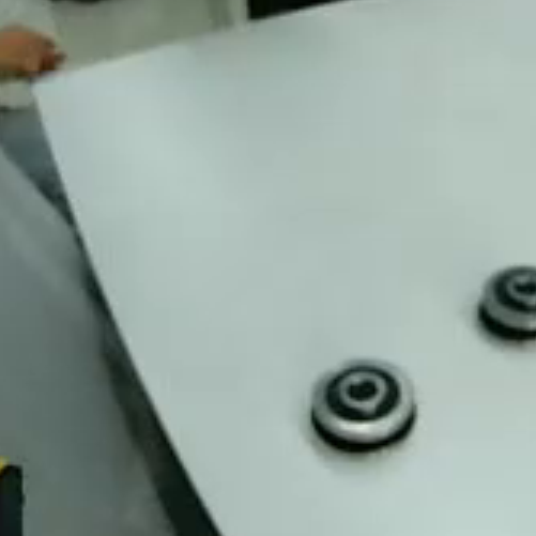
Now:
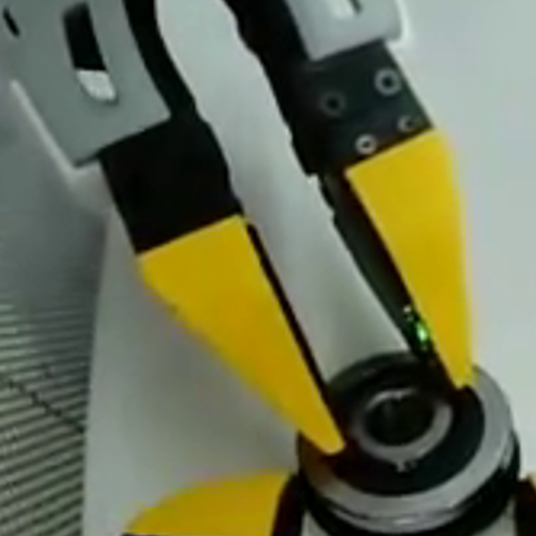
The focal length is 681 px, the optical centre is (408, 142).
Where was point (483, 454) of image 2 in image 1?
[403, 402]
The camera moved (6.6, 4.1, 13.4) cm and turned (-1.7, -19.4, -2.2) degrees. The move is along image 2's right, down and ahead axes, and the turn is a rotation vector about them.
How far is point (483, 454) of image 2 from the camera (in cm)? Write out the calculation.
Same point in image 1: (403, 402)
Lens distortion: too large to triangulate
Estimated depth ≈ 11.1 cm
